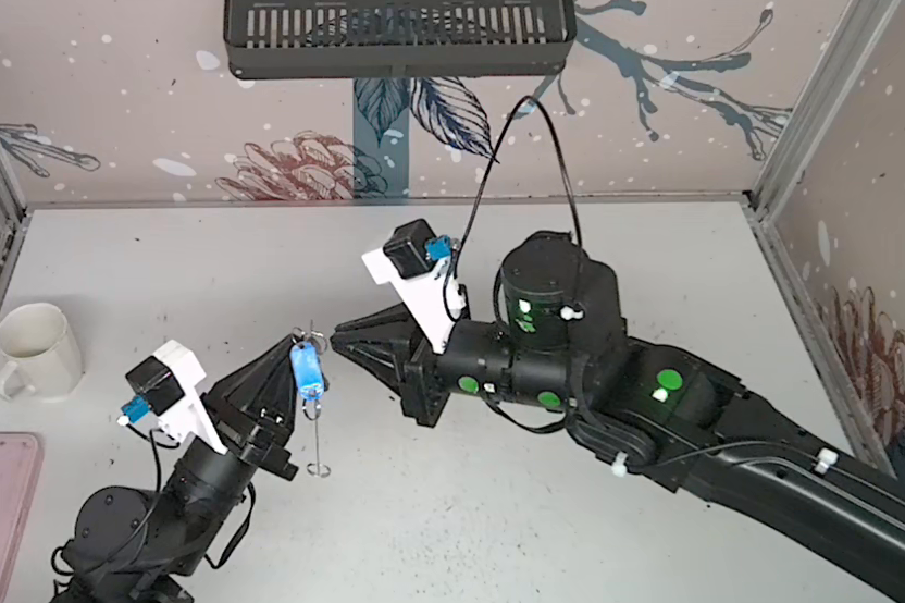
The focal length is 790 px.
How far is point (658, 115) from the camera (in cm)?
118.0
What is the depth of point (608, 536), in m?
0.893
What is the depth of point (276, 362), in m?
0.647
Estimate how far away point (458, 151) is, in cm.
124.5
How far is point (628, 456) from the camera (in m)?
0.499
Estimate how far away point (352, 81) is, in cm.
114.4
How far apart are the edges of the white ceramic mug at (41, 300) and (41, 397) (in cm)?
12.2
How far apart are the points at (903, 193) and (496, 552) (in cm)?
64.7
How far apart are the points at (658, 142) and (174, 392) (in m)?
0.921
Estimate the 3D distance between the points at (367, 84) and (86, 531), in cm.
77.4
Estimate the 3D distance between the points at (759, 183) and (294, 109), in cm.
74.2
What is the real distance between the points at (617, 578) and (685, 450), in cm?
46.1
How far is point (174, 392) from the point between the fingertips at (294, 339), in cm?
12.1
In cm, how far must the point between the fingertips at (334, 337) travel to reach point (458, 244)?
15.3
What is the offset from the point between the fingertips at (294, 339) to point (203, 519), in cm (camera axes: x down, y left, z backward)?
13.8, 6.8, 4.3
